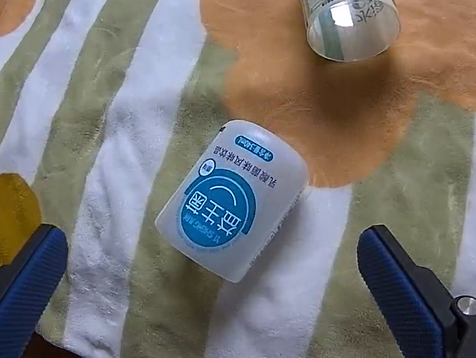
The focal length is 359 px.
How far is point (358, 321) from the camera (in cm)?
16.7
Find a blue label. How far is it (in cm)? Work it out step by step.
Position in the image: (233, 200)
Endpoints: (201, 246), (234, 172)
Apparent span = √((234 − 201)² + (246 − 172)²) = 81 px
Actual span ≈ 4.0 cm
Distance = focal length × actual span / apparent span = 359 × 4.0 / 81 = 17.7 cm
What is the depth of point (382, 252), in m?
0.10
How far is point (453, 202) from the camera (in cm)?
16.6
